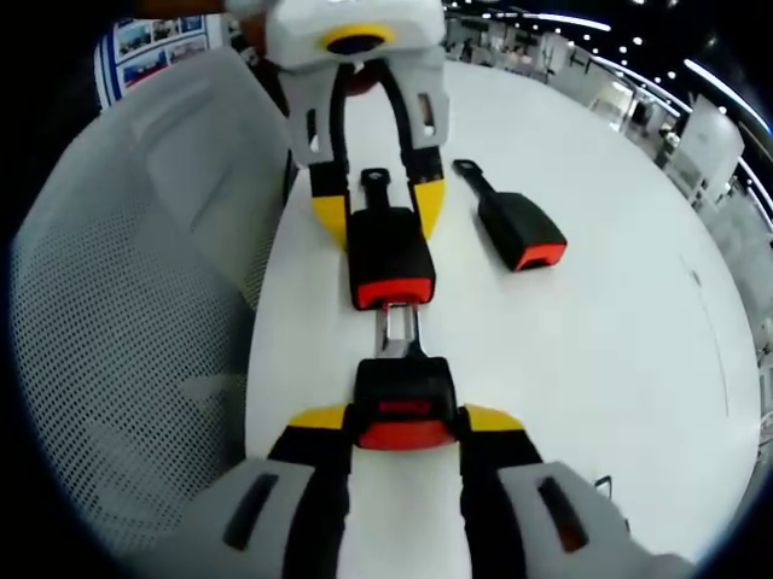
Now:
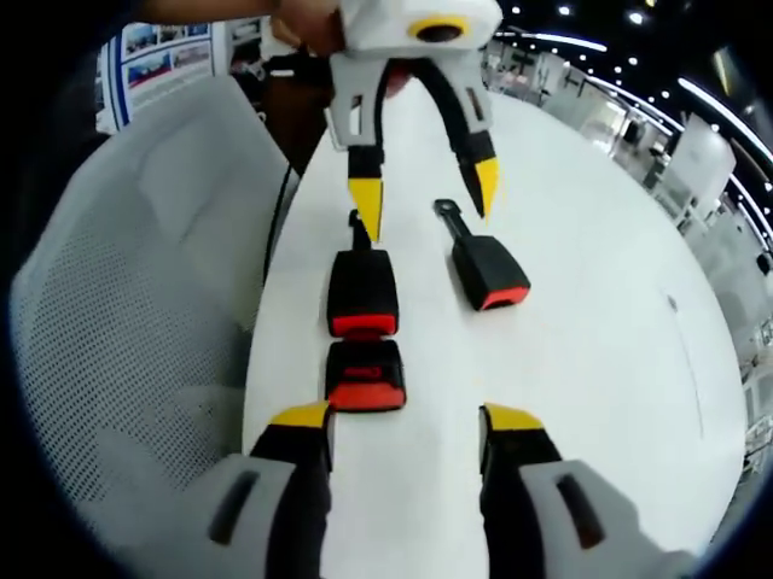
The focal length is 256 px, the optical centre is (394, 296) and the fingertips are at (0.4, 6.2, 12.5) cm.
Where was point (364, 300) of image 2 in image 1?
[393, 263]
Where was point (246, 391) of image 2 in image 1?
[248, 380]
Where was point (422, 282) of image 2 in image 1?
[448, 244]
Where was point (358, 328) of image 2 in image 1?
[388, 296]
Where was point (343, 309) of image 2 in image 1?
[369, 274]
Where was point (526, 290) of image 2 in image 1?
[562, 246]
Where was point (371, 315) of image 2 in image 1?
[404, 278]
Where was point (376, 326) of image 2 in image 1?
[409, 291]
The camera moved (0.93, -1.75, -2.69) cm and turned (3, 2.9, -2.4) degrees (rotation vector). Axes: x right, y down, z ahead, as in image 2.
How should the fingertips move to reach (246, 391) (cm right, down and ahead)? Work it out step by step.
Same point in image 1: (248, 380)
Lens distortion: too large to triangulate
Depth by eye: about 15.7 cm
Right of the camera: about -10.9 cm
Down from the camera: about 7.1 cm
Offset = (right, down, depth) - fingertips = (-10.9, 7.1, 15.7) - (0.4, 6.2, 12.5) = (-11.3, 0.9, 3.2) cm
Between the fingers? no
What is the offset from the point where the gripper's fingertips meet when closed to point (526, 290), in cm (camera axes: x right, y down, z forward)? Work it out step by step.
Same point in image 1: (562, 246)
Lens distortion: too large to triangulate
Depth by eye: about 19.3 cm
Right of the camera: about 10.9 cm
Down from the camera: about -0.5 cm
Offset = (right, down, depth) - fingertips = (10.9, -0.5, 19.3) - (0.4, 6.2, 12.5) = (10.5, -6.7, 6.8) cm
Between the fingers? no
